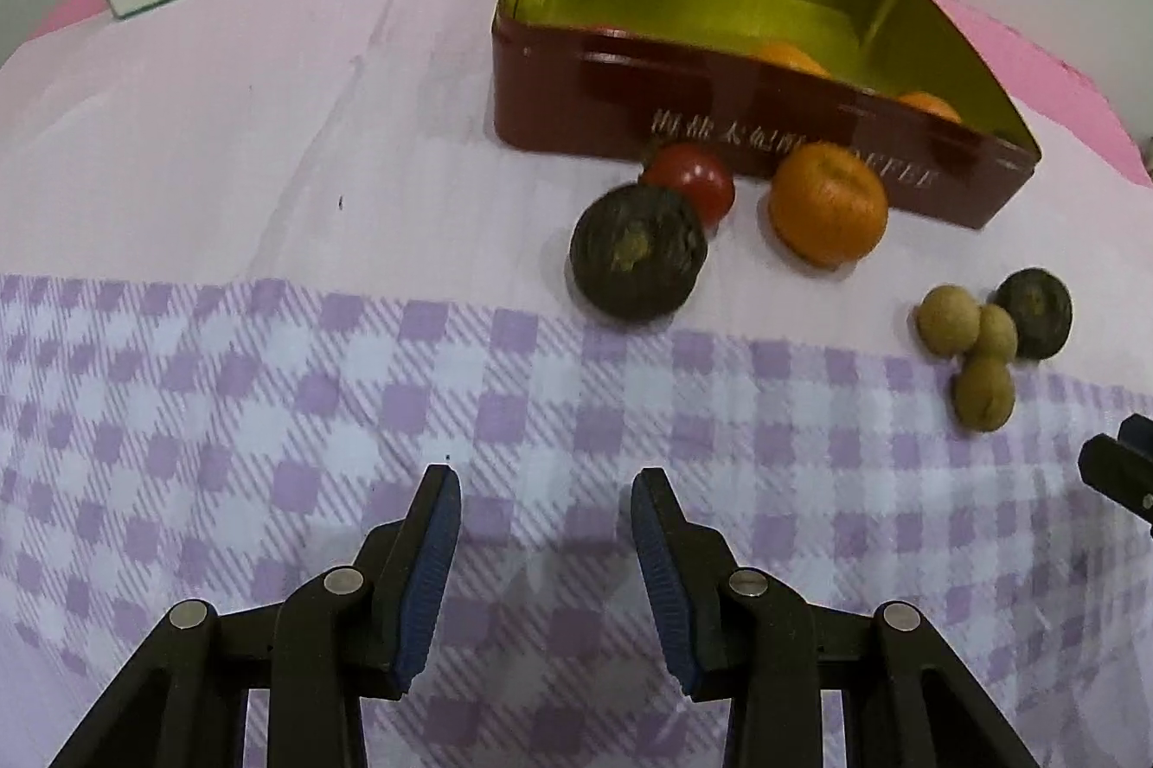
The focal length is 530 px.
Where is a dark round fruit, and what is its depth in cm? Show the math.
Location: (637, 250)
Endpoints: (610, 316), (663, 187)
Apparent size = √((663 − 610)² + (316 − 187)²) = 139 px
Actual size ≈ 3.8 cm
Distance from the camera = focal length × actual size ÷ apparent size = 530 × 3.8 ÷ 139 = 14.5 cm
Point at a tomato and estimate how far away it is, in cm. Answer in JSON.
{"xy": [681, 168], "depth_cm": 14.8}
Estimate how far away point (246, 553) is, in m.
0.115
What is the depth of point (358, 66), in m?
0.198
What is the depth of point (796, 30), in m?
0.235
